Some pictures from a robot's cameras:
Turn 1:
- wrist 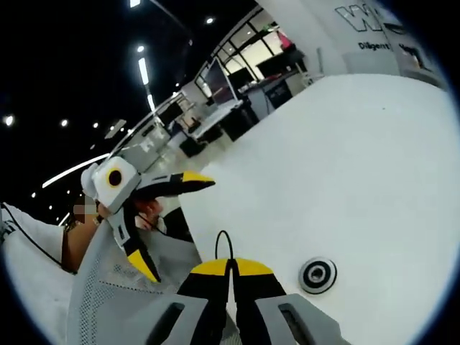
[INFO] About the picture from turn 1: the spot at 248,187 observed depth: 13 inches.
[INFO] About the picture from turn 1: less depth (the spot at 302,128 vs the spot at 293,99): The spot at 302,128.
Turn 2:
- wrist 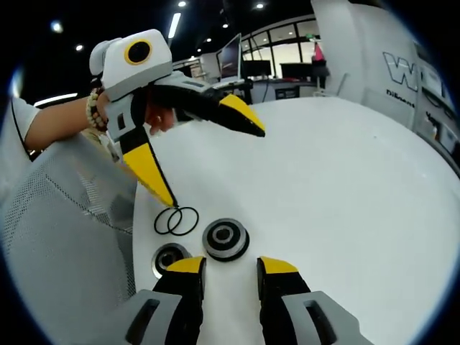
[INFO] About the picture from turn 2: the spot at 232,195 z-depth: 8 inches.
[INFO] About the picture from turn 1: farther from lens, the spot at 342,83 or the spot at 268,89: The spot at 268,89.
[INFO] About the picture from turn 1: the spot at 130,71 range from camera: 73 inches.
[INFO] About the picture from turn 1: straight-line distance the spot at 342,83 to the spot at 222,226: 34 inches.
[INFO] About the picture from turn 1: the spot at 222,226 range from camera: 11 inches.
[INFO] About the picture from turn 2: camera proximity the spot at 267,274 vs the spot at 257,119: The spot at 267,274.
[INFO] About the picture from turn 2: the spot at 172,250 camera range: 5 inches.
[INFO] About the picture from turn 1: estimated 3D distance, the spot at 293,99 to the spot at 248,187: 23 inches.
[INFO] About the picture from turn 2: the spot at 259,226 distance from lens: 6 inches.
